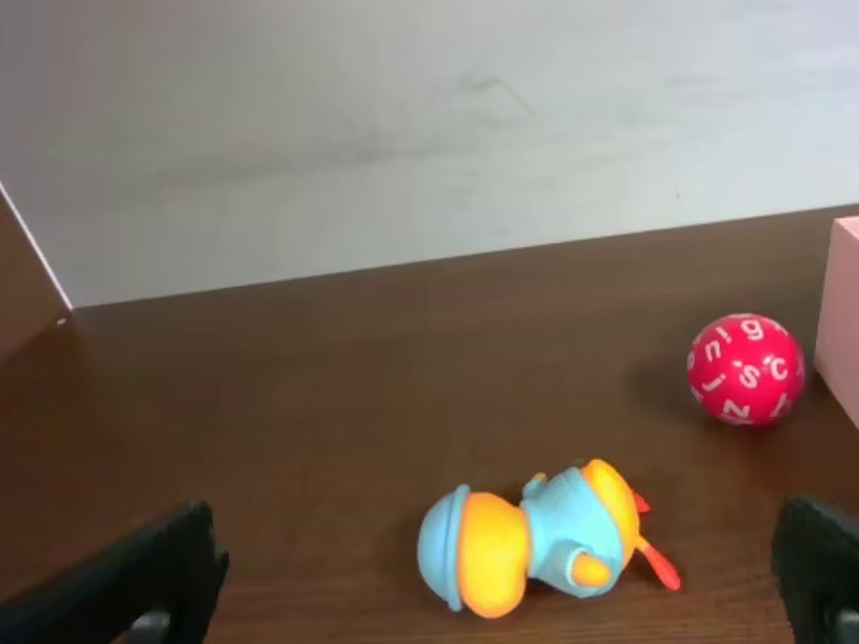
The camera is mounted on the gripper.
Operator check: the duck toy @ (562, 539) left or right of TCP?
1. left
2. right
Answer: 2
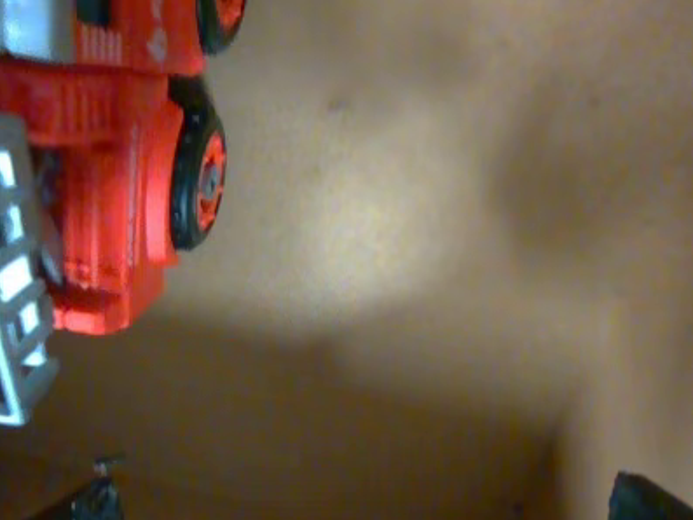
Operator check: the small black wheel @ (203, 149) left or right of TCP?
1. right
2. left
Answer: 2
